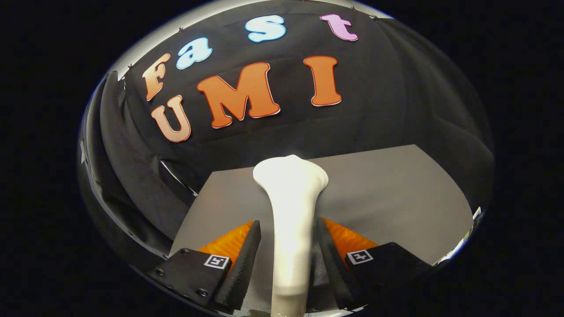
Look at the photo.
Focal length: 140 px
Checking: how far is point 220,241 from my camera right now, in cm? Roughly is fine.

9 cm.

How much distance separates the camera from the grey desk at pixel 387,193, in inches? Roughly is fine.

8 in.

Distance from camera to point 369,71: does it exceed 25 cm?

Yep.

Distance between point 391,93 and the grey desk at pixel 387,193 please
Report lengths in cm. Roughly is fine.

86 cm.

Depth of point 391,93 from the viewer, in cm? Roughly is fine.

61 cm.

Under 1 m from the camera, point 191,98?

Yep.

